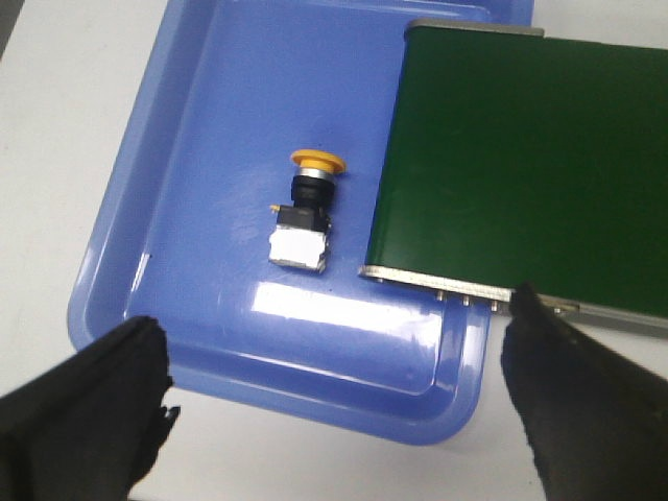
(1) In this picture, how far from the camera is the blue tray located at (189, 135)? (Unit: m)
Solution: 0.383 metres
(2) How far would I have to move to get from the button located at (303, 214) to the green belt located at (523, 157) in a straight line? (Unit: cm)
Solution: 13.4 centimetres
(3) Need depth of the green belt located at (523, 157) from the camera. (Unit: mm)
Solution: 288 millimetres
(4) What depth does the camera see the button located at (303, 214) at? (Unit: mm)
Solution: 324 millimetres
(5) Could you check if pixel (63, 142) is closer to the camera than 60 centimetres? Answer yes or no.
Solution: yes
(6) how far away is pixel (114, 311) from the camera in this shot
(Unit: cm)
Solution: 34.5 centimetres
